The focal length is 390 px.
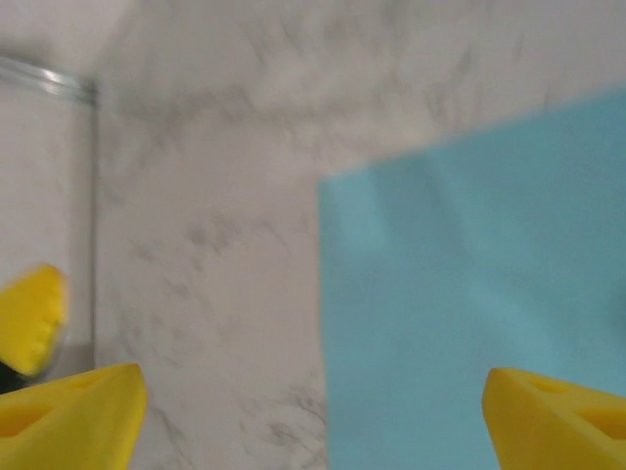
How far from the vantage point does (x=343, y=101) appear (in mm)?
228

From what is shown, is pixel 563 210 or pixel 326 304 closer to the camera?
pixel 563 210

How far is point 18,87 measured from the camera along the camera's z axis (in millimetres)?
608

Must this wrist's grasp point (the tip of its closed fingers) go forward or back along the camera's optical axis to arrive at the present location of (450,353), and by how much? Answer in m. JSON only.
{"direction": "forward", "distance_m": 0.079}

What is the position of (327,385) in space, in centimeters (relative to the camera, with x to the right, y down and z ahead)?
(0.8, 8.6, 22.4)

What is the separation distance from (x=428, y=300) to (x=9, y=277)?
24.44 inches

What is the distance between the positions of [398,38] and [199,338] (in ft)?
0.899

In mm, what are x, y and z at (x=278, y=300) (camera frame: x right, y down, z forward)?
(-23, 42, 260)

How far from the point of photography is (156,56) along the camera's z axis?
1.469 feet

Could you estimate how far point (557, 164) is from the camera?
14.6 centimetres

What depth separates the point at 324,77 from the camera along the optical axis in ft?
0.791

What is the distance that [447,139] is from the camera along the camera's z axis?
0.179 meters

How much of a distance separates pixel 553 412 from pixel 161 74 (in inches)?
18.55

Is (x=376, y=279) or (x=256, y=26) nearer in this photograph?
(x=376, y=279)

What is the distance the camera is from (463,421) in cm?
16.6

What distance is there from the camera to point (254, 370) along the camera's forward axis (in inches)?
10.78

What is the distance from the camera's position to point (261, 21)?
0.968 feet

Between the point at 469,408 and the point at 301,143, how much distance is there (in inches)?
7.01

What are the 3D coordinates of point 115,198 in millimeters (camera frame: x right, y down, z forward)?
(-266, -54, 517)

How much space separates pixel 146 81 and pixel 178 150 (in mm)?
144

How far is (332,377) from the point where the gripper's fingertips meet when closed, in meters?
0.136

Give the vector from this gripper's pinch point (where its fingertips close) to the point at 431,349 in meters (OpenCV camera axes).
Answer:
(0.055, 0.015, 0.085)

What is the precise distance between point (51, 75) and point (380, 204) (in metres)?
0.673

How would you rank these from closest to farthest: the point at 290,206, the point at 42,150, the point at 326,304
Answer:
the point at 326,304, the point at 290,206, the point at 42,150

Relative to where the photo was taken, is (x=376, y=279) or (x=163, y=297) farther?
(x=163, y=297)

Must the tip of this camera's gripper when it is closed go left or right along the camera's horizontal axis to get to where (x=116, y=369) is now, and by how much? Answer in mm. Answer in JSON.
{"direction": "left", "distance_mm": 44}

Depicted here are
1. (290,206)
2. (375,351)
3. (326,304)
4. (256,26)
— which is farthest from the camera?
(256,26)
